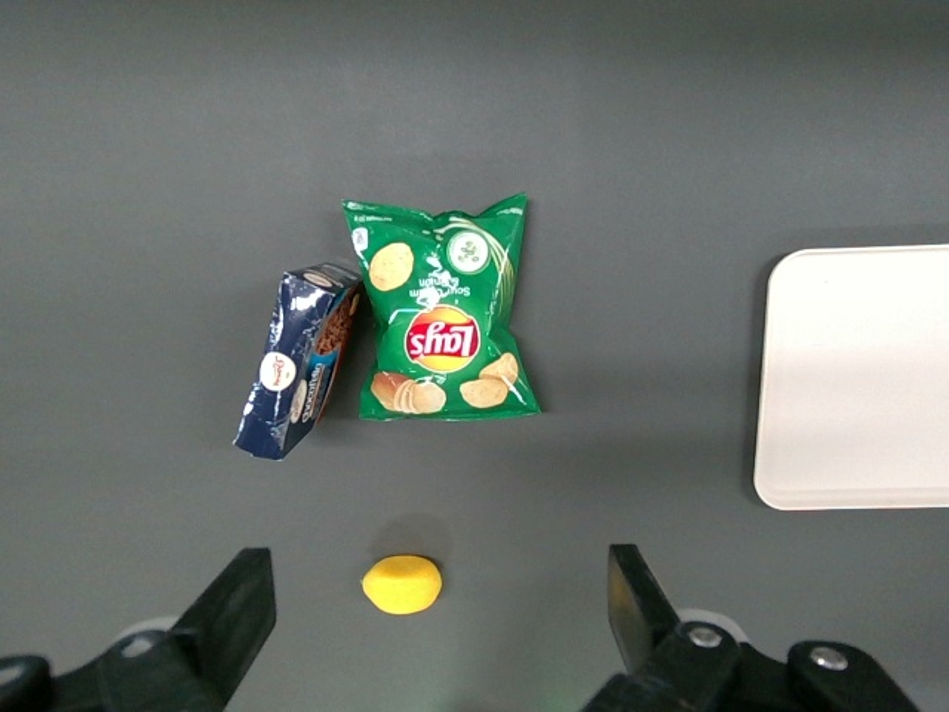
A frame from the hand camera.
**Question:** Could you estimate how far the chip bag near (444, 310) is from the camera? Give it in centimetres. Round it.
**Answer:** 49 cm

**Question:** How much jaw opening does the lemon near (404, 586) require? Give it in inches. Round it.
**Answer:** 2 in

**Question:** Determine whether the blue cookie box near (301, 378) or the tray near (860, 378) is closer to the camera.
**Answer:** The blue cookie box

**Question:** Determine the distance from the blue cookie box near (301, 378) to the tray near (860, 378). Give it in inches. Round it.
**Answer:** 20 in

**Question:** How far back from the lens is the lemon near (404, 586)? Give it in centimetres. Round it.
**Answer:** 57 cm

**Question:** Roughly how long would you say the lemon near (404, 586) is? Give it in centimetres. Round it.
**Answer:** 8 cm

